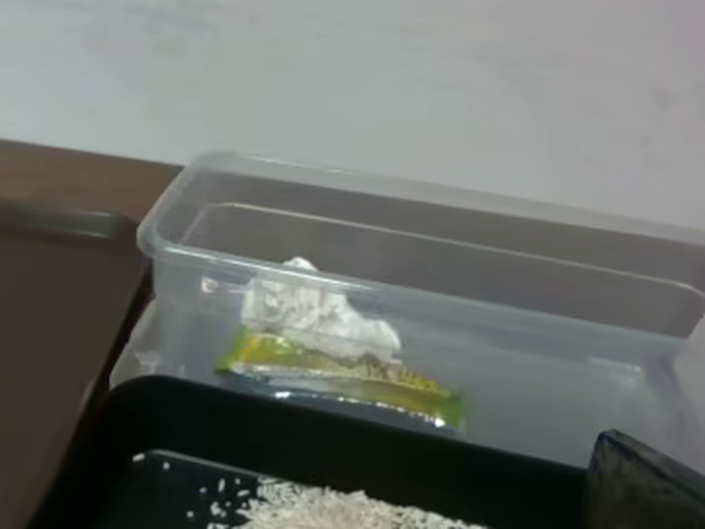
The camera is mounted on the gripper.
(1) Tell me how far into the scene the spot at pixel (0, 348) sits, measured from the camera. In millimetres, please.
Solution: about 341 millimetres
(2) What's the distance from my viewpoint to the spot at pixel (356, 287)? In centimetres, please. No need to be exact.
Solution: about 34 centimetres
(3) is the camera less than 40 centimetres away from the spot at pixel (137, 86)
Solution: no
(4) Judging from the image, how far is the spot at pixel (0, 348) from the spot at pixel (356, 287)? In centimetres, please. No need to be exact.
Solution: about 21 centimetres
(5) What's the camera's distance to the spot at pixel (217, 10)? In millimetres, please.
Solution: about 533 millimetres
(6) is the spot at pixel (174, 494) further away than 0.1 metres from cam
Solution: yes
